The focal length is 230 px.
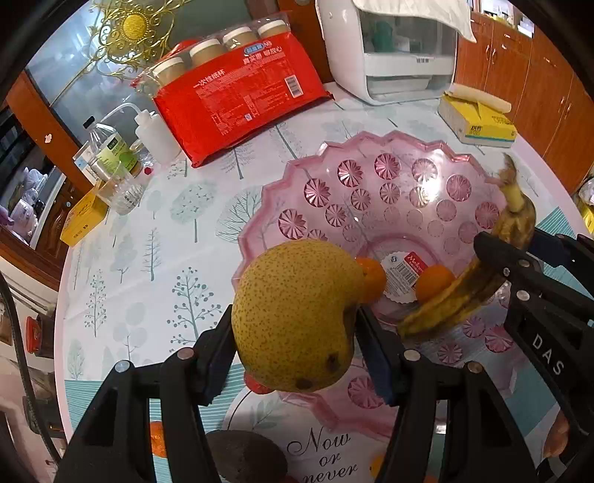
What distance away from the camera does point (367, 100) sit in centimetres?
33.9

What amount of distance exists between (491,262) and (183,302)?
29.5cm

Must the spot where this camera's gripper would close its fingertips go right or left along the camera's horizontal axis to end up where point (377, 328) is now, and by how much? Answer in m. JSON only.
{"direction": "right", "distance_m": 0.036}

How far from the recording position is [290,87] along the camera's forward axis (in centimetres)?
32.2

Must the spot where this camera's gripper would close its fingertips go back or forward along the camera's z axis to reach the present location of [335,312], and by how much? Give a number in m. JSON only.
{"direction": "back", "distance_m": 0.045}

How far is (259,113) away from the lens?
325 mm

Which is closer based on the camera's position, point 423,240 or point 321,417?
point 321,417

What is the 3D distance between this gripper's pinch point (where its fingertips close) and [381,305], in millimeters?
106

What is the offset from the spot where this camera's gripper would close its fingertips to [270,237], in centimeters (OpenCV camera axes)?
(-2.1, -4.7, 6.0)

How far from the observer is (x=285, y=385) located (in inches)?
3.13

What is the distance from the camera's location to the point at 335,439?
15.1cm

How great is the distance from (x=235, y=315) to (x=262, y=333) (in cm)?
1.6

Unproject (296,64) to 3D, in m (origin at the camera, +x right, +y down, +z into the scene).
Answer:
(0.002, -0.328, 0.301)

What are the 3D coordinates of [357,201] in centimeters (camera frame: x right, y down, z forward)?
(6.5, -5.4, 23.1)

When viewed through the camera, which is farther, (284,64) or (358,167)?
(284,64)

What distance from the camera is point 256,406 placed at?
0.178 metres

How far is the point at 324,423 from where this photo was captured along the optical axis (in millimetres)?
108

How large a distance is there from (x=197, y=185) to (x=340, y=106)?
0.298 meters

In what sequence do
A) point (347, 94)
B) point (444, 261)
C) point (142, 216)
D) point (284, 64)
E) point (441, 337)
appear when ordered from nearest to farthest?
point (441, 337) → point (444, 261) → point (284, 64) → point (142, 216) → point (347, 94)

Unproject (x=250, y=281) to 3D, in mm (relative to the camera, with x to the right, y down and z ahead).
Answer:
(-18, 12, 90)

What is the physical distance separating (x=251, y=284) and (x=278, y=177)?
9.56 inches

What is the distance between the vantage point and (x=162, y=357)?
0.217 metres

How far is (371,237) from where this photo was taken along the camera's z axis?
0.756ft

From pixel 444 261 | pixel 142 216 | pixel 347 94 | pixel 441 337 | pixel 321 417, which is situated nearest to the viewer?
pixel 321 417

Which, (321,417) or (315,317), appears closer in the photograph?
(315,317)

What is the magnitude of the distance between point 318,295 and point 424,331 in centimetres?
12.4

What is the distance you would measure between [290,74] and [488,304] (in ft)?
1.407
